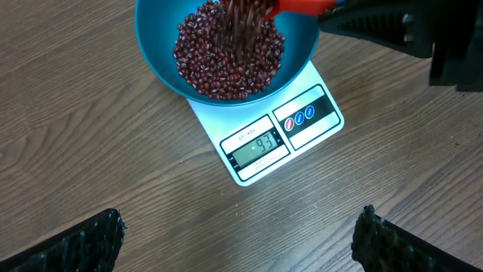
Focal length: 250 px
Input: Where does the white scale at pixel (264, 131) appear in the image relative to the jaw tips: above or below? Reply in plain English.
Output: In the image, the white scale at pixel (264, 131) is above the jaw tips.
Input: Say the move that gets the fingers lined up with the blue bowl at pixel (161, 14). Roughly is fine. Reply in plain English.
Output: Lining up the fingers on the blue bowl at pixel (161, 14) means moving them 82mm to the left and 74mm up.
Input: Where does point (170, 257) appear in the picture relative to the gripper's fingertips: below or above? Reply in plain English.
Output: In the picture, point (170, 257) is below the gripper's fingertips.
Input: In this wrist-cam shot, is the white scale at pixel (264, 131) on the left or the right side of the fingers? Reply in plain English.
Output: To center on the white scale at pixel (264, 131), the arm must translate right.
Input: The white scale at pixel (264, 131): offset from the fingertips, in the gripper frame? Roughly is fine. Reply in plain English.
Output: The hand-frame displacement from the fingertips to the white scale at pixel (264, 131) is 26mm to the right, 51mm down and 194mm forward.
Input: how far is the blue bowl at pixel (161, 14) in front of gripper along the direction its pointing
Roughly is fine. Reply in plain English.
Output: Projected onto the approach axis, the distance from the fingertips to the blue bowl at pixel (161, 14) comes to 208mm.
